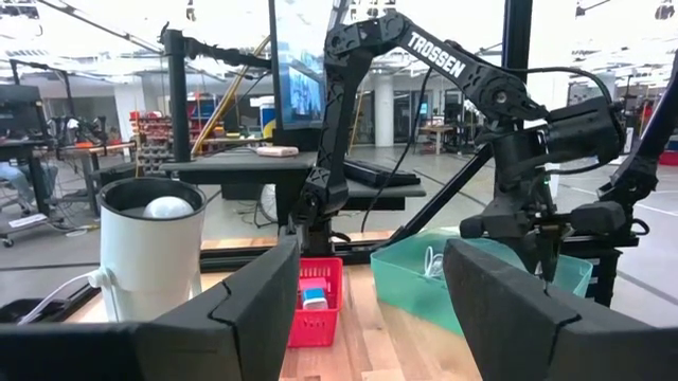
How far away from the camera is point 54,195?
366.9cm

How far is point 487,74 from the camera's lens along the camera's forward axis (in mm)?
432

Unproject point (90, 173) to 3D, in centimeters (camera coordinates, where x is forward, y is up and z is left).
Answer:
(363.9, 22.0, 269.3)

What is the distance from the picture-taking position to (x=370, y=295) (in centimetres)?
51.9

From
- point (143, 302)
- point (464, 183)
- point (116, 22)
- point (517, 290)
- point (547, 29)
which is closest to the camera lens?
point (517, 290)

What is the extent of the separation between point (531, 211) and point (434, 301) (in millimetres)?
159

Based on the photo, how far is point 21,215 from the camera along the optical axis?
3.43m

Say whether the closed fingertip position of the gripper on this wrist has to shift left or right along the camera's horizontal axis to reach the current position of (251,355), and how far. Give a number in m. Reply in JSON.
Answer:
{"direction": "left", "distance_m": 0.027}

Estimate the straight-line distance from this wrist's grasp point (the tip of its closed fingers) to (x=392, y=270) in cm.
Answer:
37.9

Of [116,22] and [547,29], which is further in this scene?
[116,22]

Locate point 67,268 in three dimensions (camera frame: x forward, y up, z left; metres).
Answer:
(2.565, -0.566, 2.077)

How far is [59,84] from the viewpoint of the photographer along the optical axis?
4.03 meters

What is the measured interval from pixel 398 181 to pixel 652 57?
15.865 ft

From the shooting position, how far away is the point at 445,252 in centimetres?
10.6

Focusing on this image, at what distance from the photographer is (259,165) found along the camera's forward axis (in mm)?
986

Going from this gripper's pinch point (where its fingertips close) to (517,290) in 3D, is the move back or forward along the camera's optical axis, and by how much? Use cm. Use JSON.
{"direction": "back", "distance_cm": 3.9}

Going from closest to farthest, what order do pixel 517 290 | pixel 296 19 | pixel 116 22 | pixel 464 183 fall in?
pixel 517 290
pixel 464 183
pixel 296 19
pixel 116 22

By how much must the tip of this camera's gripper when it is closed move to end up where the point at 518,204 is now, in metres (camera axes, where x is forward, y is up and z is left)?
(0.292, 0.006, -0.198)

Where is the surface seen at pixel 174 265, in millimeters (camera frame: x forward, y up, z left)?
(377, -79, 185)

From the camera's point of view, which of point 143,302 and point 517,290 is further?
point 143,302

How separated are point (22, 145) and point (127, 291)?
3.95m

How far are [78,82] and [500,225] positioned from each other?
5.15 meters

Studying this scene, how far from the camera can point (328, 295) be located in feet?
1.59

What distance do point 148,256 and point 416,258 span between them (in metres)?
0.40

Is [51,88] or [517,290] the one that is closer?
[517,290]

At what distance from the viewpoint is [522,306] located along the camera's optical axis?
68 mm

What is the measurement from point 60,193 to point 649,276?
212.49 inches
